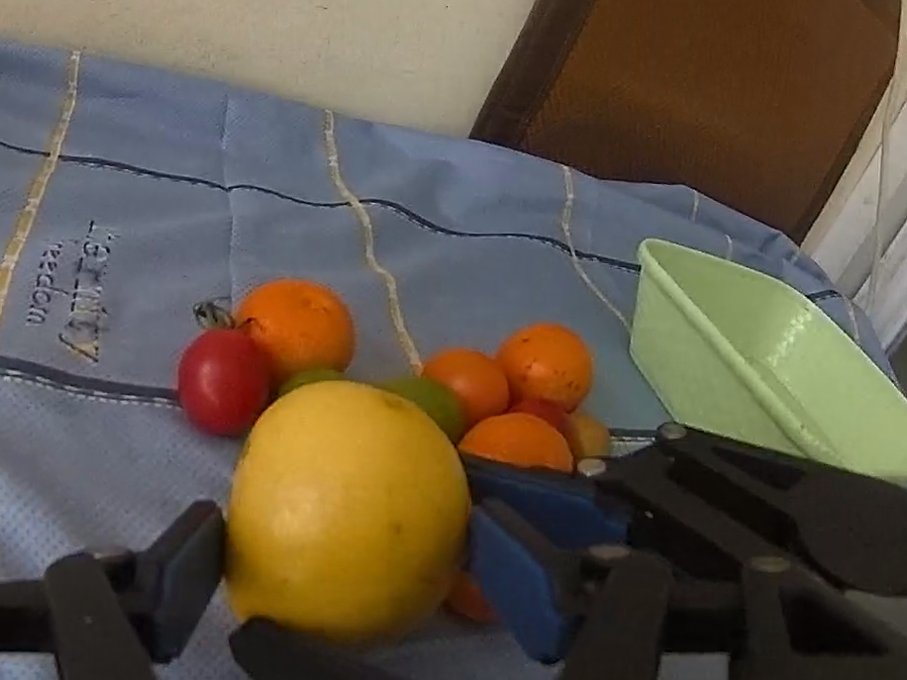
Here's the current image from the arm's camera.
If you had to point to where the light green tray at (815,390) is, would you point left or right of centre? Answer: right
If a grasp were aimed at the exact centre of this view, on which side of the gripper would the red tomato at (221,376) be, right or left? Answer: left
